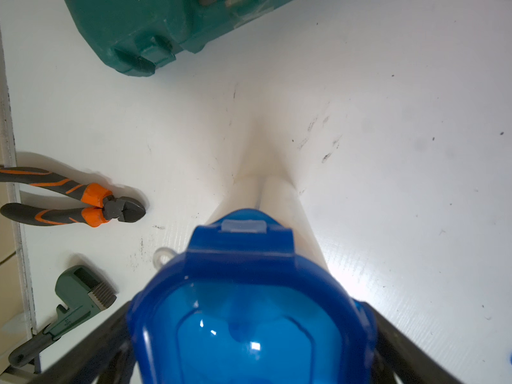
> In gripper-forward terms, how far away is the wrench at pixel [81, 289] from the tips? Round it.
approximately 4 inches
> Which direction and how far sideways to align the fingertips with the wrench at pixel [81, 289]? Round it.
7 inches left
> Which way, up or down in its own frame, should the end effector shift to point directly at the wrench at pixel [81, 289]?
down
